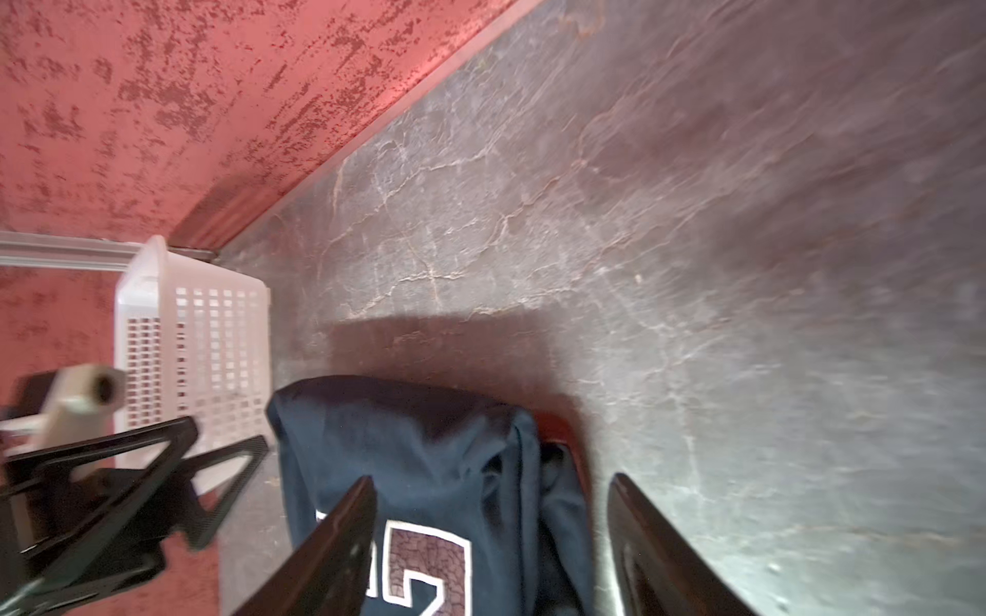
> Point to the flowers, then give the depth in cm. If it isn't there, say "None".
None
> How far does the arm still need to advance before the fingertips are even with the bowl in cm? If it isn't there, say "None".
None
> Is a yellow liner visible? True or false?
False
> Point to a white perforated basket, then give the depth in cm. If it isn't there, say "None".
(196, 330), 34.9 cm
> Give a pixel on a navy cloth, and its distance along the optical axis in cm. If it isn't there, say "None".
(427, 458), 18.2 cm
